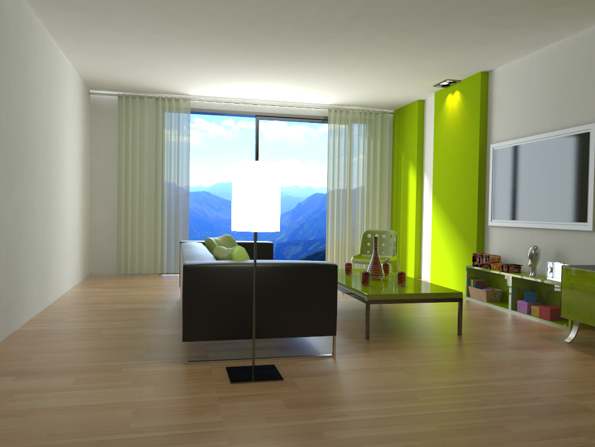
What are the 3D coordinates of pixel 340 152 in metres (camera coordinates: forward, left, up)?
(8.15, -0.68, 1.12)

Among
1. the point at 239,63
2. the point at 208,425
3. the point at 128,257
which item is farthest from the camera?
the point at 128,257

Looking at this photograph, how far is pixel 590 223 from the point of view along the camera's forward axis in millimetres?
4492

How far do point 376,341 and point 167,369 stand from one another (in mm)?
1580

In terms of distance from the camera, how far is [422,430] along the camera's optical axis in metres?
2.30

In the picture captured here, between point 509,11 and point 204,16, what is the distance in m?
2.56

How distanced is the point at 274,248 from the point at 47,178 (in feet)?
31.4

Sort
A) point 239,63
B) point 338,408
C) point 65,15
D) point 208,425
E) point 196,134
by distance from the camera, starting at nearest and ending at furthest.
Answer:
point 208,425 → point 338,408 → point 65,15 → point 239,63 → point 196,134

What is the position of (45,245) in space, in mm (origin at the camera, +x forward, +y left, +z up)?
(4893, 2397, -212)

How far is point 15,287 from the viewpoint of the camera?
4015 millimetres

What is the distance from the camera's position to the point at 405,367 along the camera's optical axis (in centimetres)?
323

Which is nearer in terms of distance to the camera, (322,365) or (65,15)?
(322,365)

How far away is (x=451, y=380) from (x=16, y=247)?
3.33 metres

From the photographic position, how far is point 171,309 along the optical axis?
195 inches

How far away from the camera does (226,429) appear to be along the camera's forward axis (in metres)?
2.27

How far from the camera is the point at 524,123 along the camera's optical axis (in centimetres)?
540

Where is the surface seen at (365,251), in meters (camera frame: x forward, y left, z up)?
(6.39, -0.85, -0.35)

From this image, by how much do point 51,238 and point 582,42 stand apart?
5.35m

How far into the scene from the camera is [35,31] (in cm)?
449

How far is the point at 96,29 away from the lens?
484cm

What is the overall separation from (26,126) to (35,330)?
65.3 inches

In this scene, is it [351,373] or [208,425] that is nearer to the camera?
[208,425]
